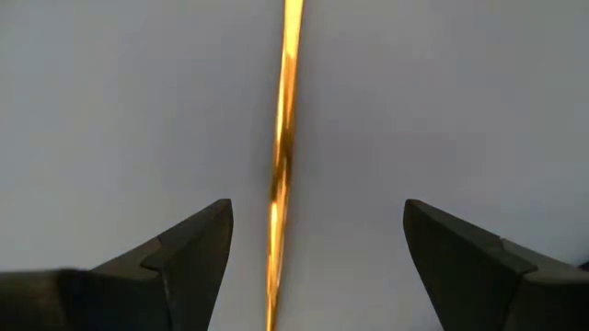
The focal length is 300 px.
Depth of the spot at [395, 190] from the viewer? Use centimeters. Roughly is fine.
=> 13 centimeters
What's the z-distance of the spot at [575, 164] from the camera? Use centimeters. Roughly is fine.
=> 13 centimeters
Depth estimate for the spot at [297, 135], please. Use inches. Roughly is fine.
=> 5 inches
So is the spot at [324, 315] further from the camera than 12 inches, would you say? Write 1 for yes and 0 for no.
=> 0
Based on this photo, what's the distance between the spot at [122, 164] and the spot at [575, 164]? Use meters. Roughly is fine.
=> 0.19 meters
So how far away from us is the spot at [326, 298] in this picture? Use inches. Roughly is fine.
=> 6 inches
